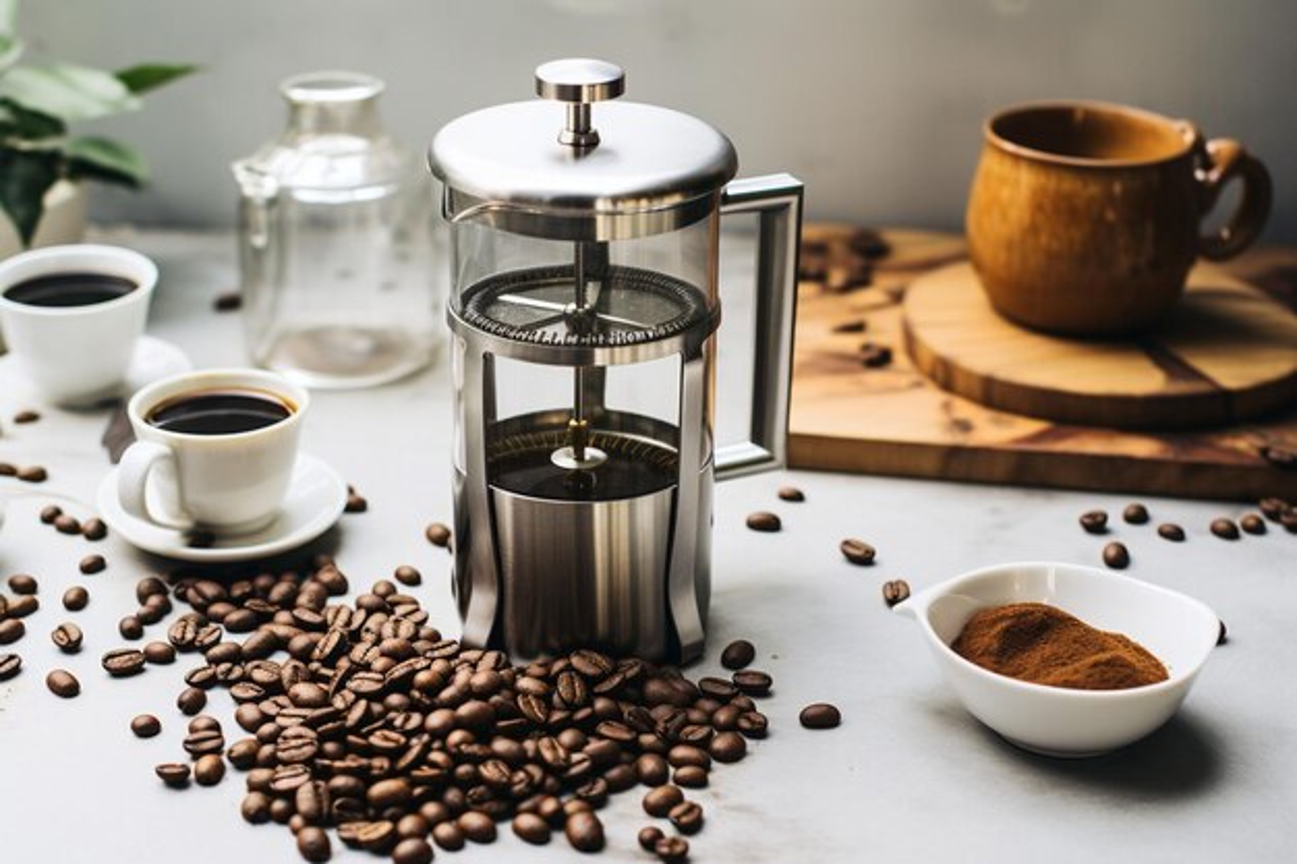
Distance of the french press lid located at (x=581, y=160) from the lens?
Roughly 35.4 inches

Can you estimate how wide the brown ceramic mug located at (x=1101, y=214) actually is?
Roughly 5.1 inches

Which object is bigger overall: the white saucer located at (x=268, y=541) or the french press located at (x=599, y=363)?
The french press

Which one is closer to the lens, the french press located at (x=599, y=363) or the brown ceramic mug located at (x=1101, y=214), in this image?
The french press

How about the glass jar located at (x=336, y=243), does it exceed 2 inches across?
Yep

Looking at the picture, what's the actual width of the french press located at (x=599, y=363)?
Roughly 4.6 inches

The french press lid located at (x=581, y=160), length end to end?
Roughly 4.1 inches

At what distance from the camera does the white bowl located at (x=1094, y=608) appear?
Roughly 37.8 inches

